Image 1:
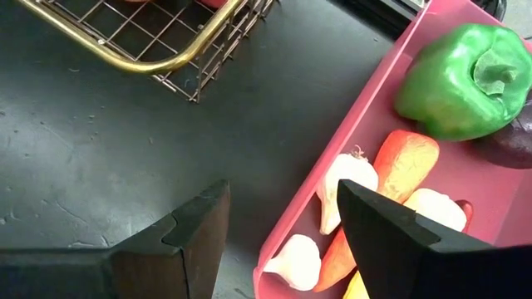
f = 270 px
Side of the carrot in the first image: right.
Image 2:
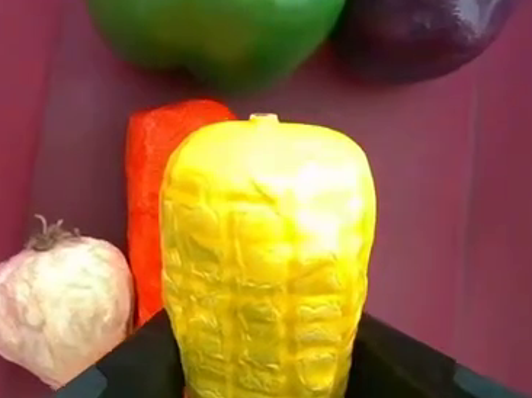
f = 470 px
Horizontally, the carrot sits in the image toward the left.
